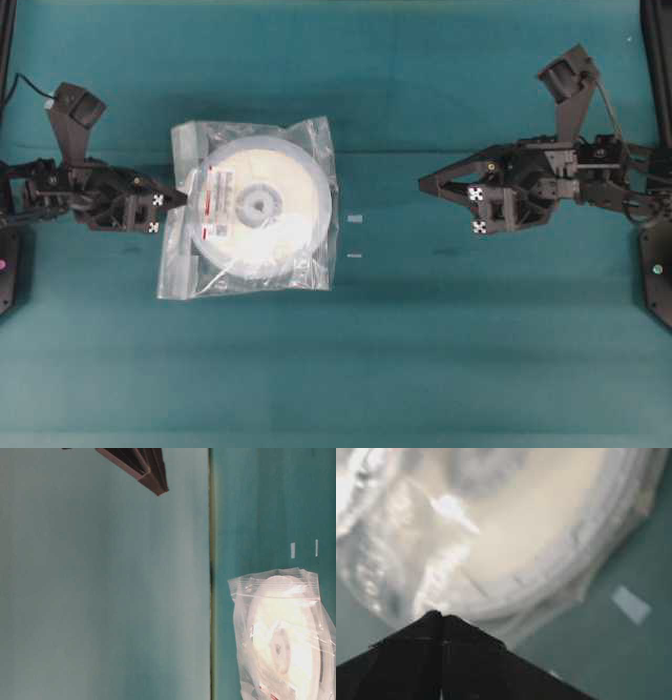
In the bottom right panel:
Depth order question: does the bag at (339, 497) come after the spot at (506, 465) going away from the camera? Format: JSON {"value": true}
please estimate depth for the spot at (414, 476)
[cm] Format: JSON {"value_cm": 41.2}
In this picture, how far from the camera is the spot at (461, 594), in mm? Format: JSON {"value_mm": 368}
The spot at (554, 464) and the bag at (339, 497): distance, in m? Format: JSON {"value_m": 0.159}
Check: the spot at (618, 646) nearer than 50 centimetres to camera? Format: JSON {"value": true}
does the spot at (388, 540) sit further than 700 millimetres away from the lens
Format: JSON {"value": false}
